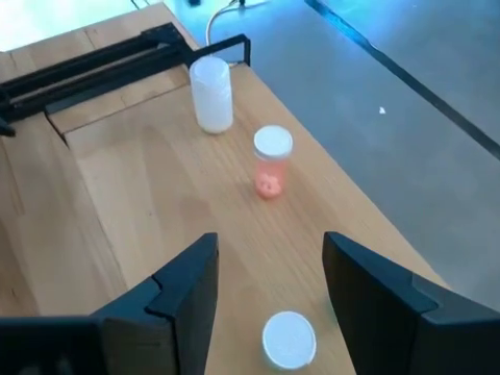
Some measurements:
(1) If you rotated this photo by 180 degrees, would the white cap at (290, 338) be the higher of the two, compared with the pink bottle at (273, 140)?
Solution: Yes
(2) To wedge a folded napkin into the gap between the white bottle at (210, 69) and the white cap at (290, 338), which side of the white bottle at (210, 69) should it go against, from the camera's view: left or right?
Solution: Right
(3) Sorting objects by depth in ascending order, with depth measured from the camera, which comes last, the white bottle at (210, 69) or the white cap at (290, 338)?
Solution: The white bottle
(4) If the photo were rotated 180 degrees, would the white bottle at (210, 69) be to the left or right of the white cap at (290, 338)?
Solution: Right
